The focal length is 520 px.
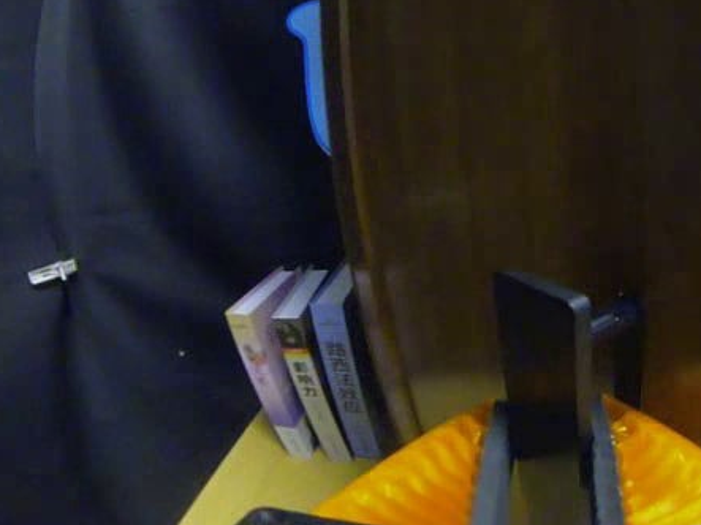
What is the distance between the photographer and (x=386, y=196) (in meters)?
0.30

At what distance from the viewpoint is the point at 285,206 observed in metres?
0.84

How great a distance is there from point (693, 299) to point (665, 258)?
15 mm

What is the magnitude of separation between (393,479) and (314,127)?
72.4cm

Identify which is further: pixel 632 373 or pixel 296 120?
pixel 296 120

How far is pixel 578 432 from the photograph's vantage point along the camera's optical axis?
0.10 meters

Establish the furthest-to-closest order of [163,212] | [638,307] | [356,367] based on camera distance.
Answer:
[163,212] → [356,367] → [638,307]

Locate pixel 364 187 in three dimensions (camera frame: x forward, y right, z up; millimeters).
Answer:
(338, 9, 56)

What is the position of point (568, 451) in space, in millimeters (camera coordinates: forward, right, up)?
(107, 47, -54)

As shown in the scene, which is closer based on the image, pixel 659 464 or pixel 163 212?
pixel 659 464

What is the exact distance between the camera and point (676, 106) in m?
0.09

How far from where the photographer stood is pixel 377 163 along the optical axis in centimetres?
30.5

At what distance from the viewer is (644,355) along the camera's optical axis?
129 mm

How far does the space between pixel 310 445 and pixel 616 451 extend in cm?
63.0

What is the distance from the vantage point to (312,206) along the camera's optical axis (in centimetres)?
82.6

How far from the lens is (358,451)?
645 mm

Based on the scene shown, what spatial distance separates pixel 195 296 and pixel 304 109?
0.45 m

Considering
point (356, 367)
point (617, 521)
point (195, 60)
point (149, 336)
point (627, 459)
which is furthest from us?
point (149, 336)

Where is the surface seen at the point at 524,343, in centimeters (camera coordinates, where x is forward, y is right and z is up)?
(11.3, 3.9, -2.3)

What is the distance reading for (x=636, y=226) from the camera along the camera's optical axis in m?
0.12

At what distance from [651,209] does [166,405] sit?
43.82 inches

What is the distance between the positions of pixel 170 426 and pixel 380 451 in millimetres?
614

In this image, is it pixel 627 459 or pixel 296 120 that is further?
pixel 296 120
